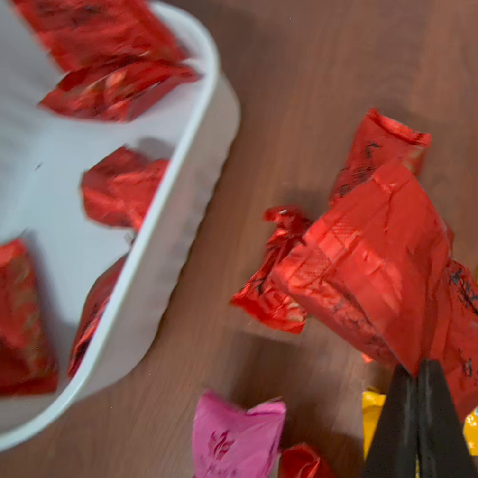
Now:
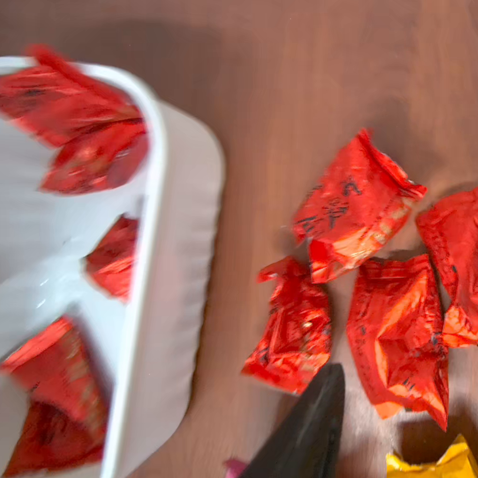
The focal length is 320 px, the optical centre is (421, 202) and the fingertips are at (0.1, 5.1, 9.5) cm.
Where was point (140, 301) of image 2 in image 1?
[160, 207]
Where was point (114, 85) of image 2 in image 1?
[169, 25]
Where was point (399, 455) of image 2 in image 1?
[375, 390]
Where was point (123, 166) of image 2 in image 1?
[141, 100]
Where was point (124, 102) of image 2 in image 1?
[170, 42]
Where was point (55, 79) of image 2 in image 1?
[113, 5]
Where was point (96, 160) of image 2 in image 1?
[120, 87]
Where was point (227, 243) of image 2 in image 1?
[227, 190]
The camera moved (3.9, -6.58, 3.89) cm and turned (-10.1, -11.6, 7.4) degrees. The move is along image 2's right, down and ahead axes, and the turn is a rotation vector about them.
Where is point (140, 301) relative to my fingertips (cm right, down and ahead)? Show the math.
In image 1: (160, 207)
Lens distortion: small
Corrected for the turn = (160, 207) rotated by (10.1, 11.6, -7.4) degrees = (252, 179)
Shift in y = 179 - 301 = -122 px
Pixels from centre = 179 - 202 = -23 px
Depth = (focal length * move down - pixels from centre * move ahead) / shift = (320 * (-6.58) - (-23) * 3.89) / (-122) = (-2105.6 - (-89.47)) / (-122) = -2016.13 / (-122) = 16.5 cm
Right of the camera: about -14.5 cm
Down from the camera: about 4.8 cm
From the fingertips = (right, down, depth) - fingertips = (-14.5, 4.8, 16.5) - (0.1, 5.1, 9.5) = (-14.6, -0.3, 7.0) cm
Is that point where the fingertips would close? no
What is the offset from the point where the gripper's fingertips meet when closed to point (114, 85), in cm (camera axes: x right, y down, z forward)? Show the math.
In image 1: (169, 25)
Lens distortion: small
Corrected for the turn = (169, 25) rotated by (10.1, 11.6, -7.4) degrees = (219, 5)
Shift in x = 219 - 114 = 105 px
Pixels from centre = 219 - 421 = -202 px
Depth = (focal length * move right - pixels from centre * move ahead) / shift = (320 * 3.9 - (-202) * 3.89) / 105 = (1248 - (-785.78)) / 105 = 2033.78 / 105 = 19.4 cm
Right of the camera: about -18.7 cm
Down from the camera: about -6.7 cm
From the fingertips = (right, down, depth) - fingertips = (-18.7, -6.7, 19.4) - (0.1, 5.1, 9.5) = (-18.8, -11.8, 9.9) cm
Is that point where the fingertips would close? no
